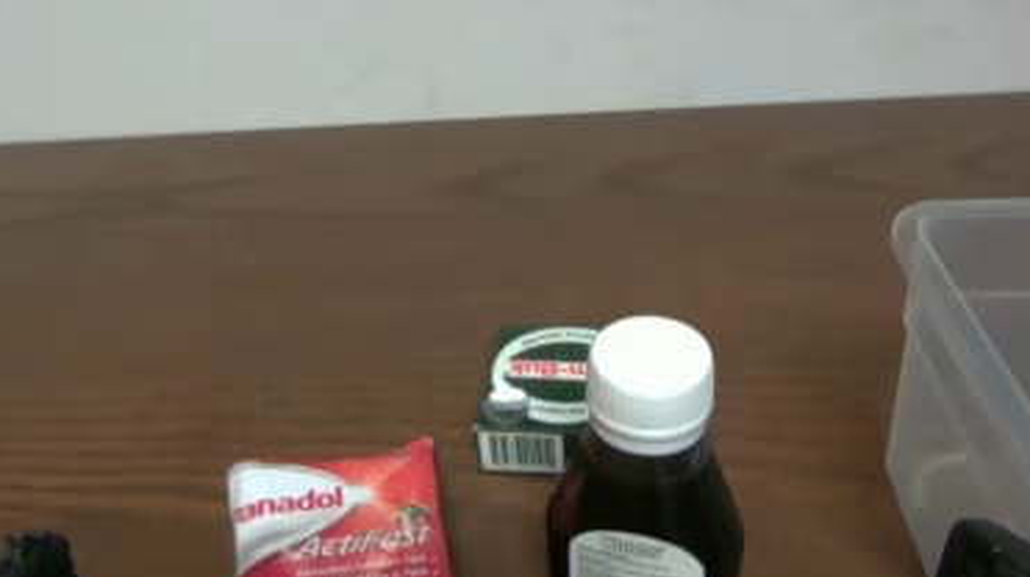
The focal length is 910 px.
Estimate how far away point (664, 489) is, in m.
0.219
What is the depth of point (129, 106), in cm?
62.3
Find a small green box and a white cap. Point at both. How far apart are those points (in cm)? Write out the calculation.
Small green box: at (528, 423), depth ≈ 32.5 cm
White cap: at (653, 353), depth ≈ 21.4 cm
Difference across the image ≈ 4.4 cm
Depth difference = 32.5 - 21.4 = 11.1 cm
Straight-line distance = √(difference across the image² + depth difference²) = √(4.4² + 11.1²) = 11.9 cm
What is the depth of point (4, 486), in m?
0.345
